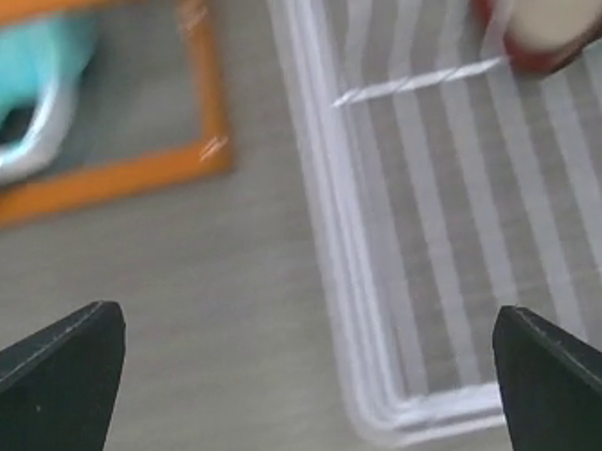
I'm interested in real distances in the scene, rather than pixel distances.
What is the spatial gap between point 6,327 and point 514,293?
327 millimetres

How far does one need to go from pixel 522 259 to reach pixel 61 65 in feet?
1.009

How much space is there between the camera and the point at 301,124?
467 mm

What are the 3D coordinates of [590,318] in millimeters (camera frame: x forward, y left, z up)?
(401, -167, -54)

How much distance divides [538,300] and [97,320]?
0.328 metres

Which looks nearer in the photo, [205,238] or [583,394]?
[583,394]

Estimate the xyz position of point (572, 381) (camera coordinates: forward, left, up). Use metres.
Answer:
(0.104, -0.041, -0.023)

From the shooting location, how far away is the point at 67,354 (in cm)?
11.9

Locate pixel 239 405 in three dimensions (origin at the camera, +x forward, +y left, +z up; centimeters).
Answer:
(42.4, 3.7, -10.9)

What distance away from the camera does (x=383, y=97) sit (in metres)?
0.465

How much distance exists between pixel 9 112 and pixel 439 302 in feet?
0.979

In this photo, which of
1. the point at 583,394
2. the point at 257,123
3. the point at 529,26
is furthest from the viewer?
the point at 257,123

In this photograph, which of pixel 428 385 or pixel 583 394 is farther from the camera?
pixel 428 385

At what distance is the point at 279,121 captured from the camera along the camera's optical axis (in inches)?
18.65

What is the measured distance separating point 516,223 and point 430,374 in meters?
0.105

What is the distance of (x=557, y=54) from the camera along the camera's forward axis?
0.378 m

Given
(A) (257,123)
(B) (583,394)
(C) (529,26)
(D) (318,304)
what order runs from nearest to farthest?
(B) (583,394)
(C) (529,26)
(D) (318,304)
(A) (257,123)

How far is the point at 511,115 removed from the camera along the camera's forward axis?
44.4cm

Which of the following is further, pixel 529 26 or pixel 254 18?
pixel 254 18

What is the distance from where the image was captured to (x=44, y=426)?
109mm

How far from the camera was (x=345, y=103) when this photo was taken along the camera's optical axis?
0.466 meters

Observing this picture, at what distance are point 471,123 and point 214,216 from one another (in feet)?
0.578

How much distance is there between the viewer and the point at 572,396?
104mm
